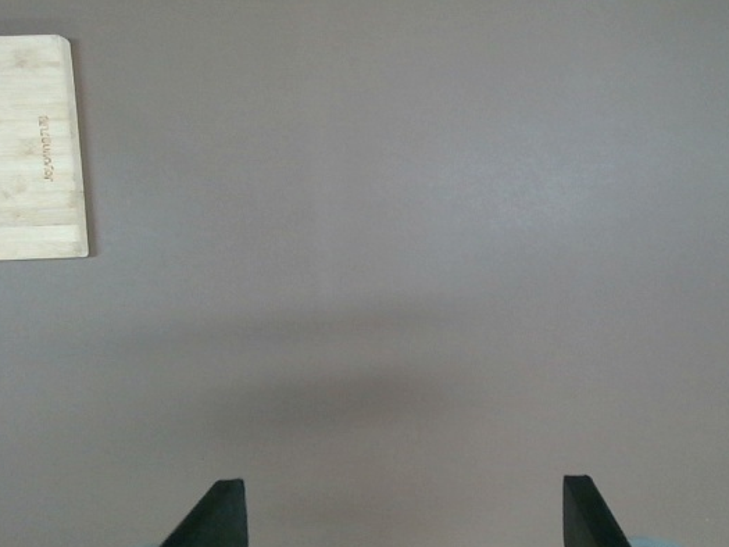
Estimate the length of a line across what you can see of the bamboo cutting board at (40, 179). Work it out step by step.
Physical size ≈ 24.0 cm
Edge pixels: (40, 36), (40, 257)
Apparent size = 257 − 36 = 221 px
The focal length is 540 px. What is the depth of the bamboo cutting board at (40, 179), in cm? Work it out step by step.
Distance = focal length × physical size / apparent size = 540 × 24.0 / 221 = 58.6 cm
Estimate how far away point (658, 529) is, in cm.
63.4
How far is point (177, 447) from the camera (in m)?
0.631
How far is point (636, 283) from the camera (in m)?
0.608
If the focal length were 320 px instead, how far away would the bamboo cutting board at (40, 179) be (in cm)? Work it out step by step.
Distance = focal length × physical size / apparent size = 320 × 24.0 / 221 = 34.8 cm
